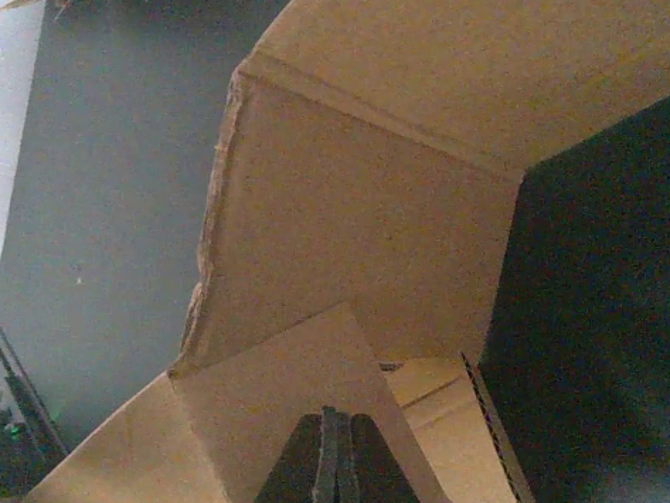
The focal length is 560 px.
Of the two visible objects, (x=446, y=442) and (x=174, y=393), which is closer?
(x=174, y=393)

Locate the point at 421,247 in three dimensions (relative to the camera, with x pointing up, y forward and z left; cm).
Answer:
(0.1, 12.2, -1.9)

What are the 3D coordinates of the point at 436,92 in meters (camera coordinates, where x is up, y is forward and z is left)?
(0.030, 0.104, -0.019)

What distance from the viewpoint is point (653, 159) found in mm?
126

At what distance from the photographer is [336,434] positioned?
8.0 centimetres

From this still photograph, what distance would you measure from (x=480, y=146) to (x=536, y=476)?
0.083m

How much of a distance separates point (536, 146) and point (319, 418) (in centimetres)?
8.7

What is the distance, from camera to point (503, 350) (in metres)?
0.148

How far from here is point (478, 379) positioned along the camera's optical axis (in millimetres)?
143

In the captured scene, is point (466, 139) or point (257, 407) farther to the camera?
point (466, 139)

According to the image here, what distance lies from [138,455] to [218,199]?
5.5 cm

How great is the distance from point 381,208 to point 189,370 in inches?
1.88

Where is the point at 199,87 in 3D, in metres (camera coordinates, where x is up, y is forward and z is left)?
(0.087, 0.290, 0.072)

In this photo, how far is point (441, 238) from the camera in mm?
126

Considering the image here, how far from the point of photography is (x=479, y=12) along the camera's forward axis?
87 millimetres

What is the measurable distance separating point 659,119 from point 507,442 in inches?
3.39

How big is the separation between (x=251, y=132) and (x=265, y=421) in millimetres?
49

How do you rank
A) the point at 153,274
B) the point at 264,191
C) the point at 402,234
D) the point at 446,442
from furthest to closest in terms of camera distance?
the point at 153,274 > the point at 446,442 > the point at 402,234 > the point at 264,191

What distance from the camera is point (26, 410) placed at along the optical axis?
1.419ft

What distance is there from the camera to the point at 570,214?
0.139 metres

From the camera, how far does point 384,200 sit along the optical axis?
11.1 centimetres

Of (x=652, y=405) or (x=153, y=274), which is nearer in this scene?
(x=652, y=405)

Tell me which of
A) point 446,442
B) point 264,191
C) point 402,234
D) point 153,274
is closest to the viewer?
point 264,191
